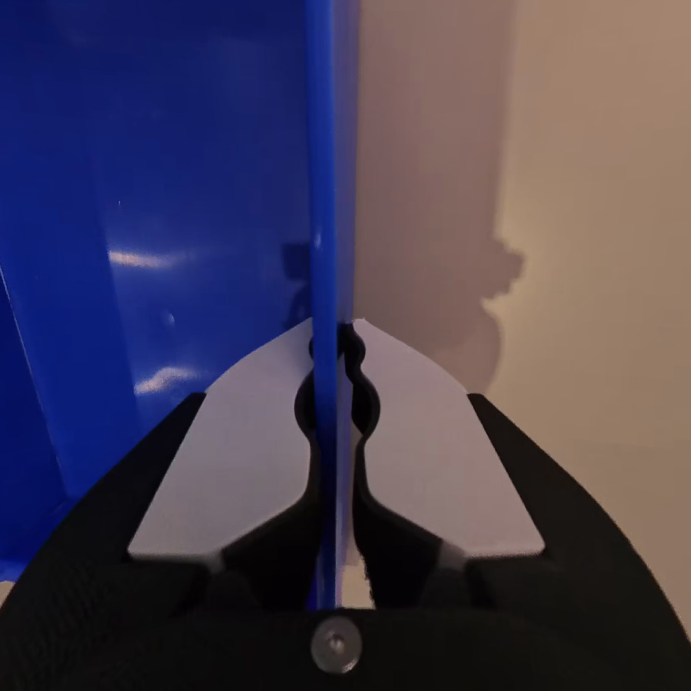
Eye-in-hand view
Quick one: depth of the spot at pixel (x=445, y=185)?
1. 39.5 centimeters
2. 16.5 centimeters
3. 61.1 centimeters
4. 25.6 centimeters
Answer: 2
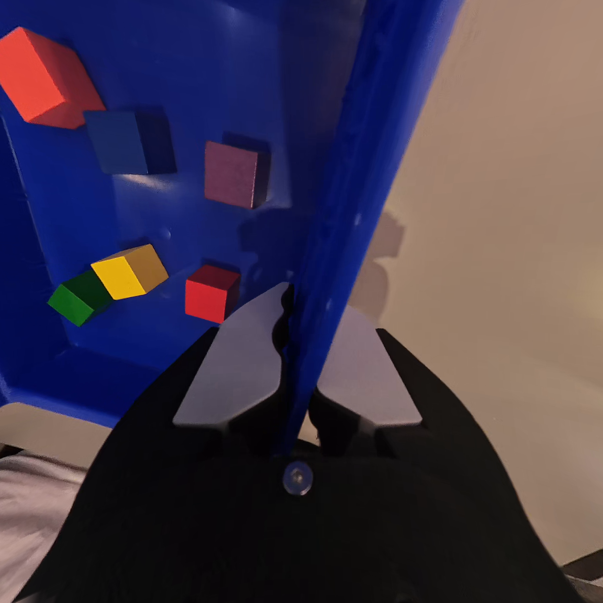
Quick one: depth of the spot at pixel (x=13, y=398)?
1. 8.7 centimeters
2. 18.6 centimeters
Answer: 2
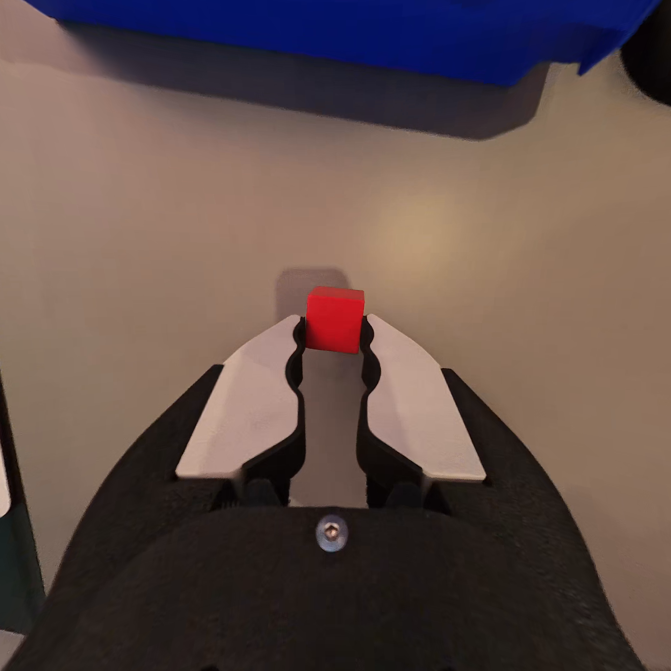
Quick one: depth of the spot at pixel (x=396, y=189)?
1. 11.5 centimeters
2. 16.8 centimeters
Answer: 2
